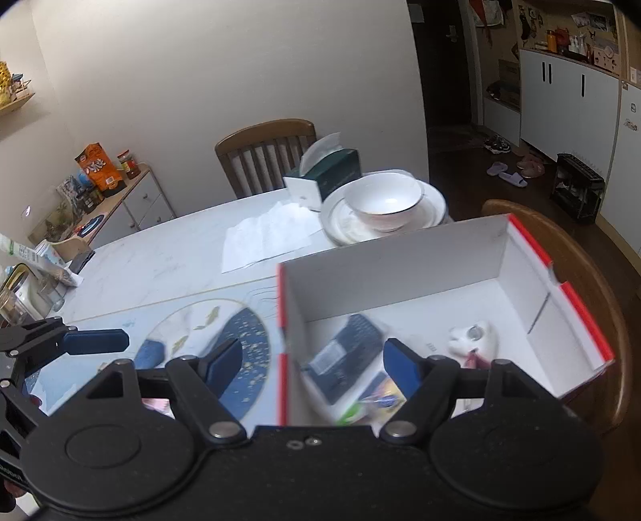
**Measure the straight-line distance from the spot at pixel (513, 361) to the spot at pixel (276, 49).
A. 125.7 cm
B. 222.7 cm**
A

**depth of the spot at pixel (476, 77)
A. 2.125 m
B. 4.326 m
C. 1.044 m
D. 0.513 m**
A

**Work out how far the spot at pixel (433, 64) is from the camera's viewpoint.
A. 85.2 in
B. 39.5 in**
A

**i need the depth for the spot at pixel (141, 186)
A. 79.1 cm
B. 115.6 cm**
B

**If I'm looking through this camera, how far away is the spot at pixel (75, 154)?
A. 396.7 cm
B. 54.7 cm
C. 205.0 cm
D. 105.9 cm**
D

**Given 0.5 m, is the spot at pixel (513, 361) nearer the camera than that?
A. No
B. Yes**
B

